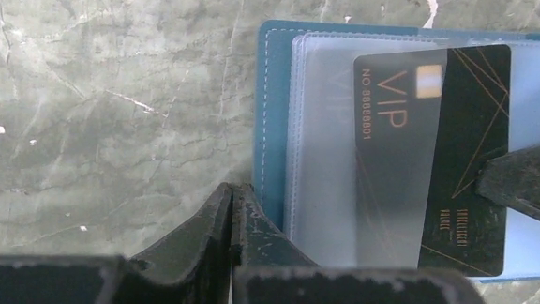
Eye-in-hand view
How deep is the open card holder @ (271, 123) relative to the fingertips, in the gripper's pointing direction?
[1] 2.9 cm [2] 1.8 cm
2
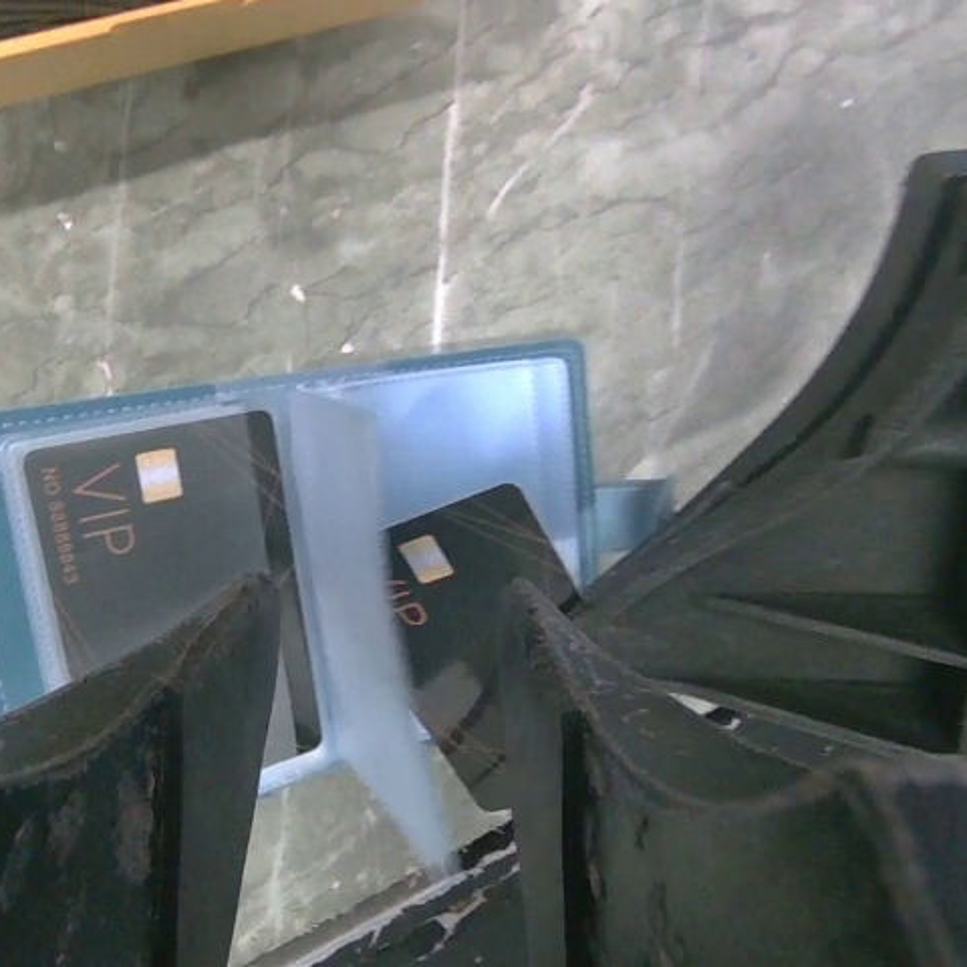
How deep is the credit card @ (464, 589) relative to the fingertips, in the gripper's pointing direction?
2.2 cm.
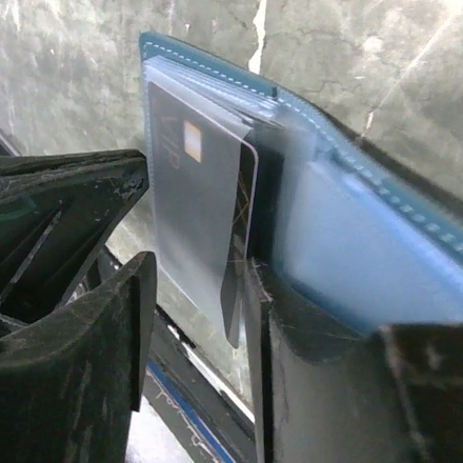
How deep is the dark card @ (200, 167) relative to the fingertips, in the gripper's pointing direction?
1.9 cm.
